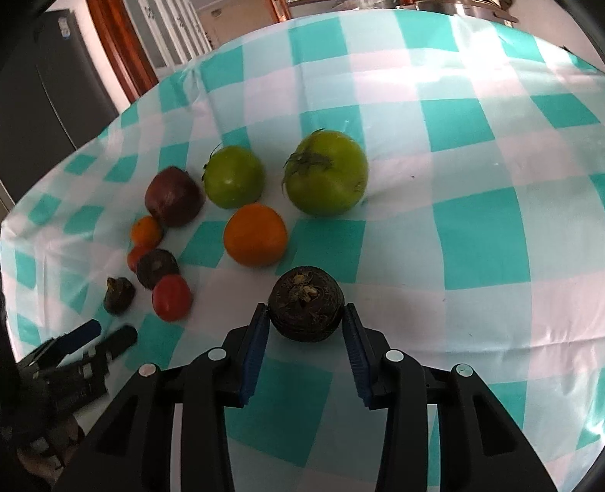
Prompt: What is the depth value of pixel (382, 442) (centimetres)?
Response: 7.8

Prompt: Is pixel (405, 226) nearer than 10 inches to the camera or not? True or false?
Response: true

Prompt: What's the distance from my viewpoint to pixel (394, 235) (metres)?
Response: 0.148

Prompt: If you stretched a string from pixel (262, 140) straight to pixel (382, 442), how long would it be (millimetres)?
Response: 258

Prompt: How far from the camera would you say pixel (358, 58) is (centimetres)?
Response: 16.4

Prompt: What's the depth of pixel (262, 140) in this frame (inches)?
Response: 8.8

